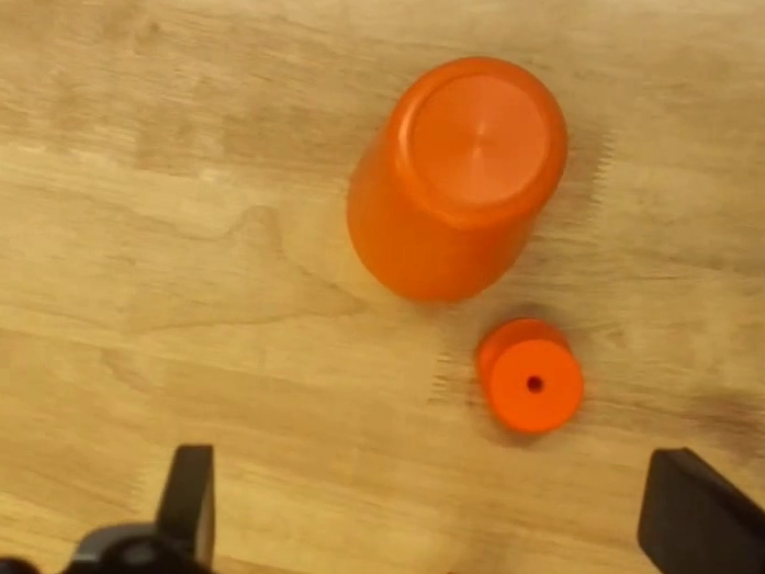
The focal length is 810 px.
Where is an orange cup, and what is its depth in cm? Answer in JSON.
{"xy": [456, 176], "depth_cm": 25.2}
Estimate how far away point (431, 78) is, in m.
0.26
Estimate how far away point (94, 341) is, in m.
0.34
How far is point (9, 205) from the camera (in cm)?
34.5
